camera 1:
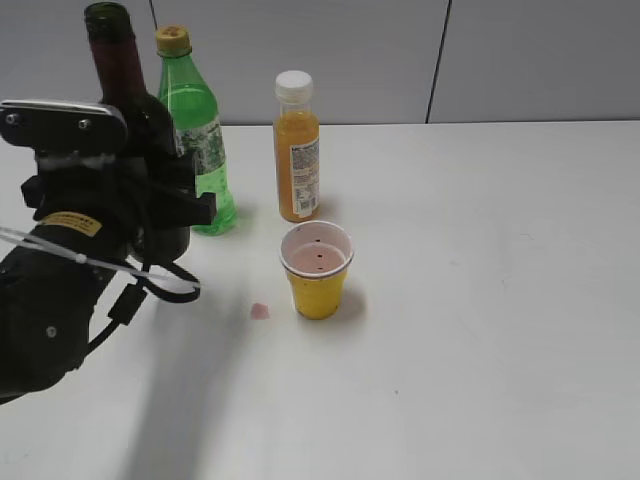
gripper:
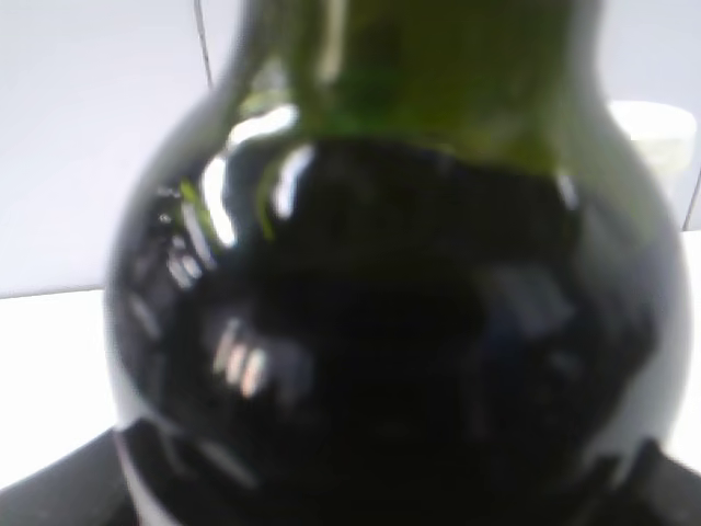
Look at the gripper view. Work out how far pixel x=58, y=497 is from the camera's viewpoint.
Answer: around 6.5 cm
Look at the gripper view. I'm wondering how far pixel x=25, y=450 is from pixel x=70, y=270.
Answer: around 18.9 cm
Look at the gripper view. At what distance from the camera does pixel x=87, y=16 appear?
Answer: around 36.2 cm
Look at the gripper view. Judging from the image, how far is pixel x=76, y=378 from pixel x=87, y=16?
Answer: around 23.6 cm
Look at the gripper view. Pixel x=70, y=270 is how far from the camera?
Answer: around 43.9 cm
